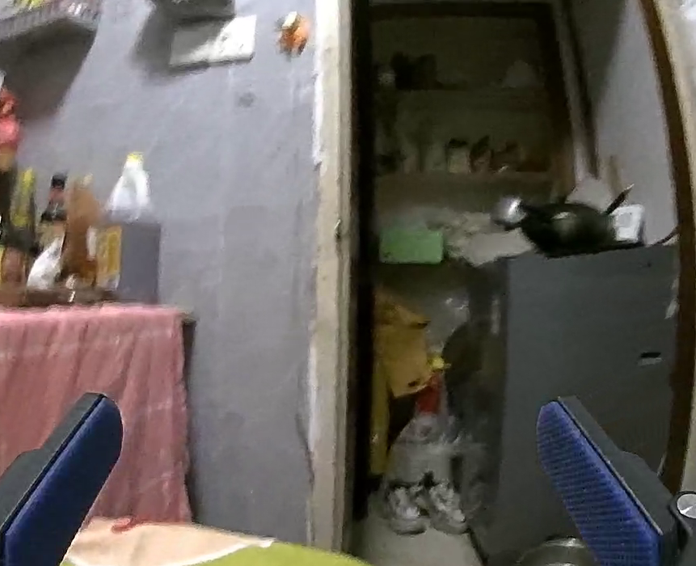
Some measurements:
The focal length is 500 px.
1. how far away is the spot at pixel 466,65 from the camera in this shot
[a] 155.0 inches
[b] 80.1 inches
[c] 580.1 inches
[d] 299.9 inches
b
2. What's the range from the camera to the spot at pixel 533,534?
[a] 23.2 inches
[b] 42.3 inches
b
3. What's the depth of the spot at pixel 383,68 in this frame?
[a] 81.8 inches
[b] 131.0 inches
[c] 51.1 inches
[d] 209.8 inches
a
4. I want to know how far the spot at pixel 173,416 is from the camera.
[a] 13.1 inches
[b] 27.8 inches
b
5. What is the direct line distance between the spot at pixel 173,416 and the spot at pixel 412,304?
[a] 52.5 inches
[b] 113.8 inches
a
6. Identify the one closer to the camera: the spot at pixel 84,55 or the spot at pixel 412,304.
[a] the spot at pixel 84,55
[b] the spot at pixel 412,304
a
7. Guess how far the spot at pixel 528,297 is from the lens.
[a] 60.7 inches
[b] 120.7 inches
[c] 43.0 inches
[d] 85.6 inches
c
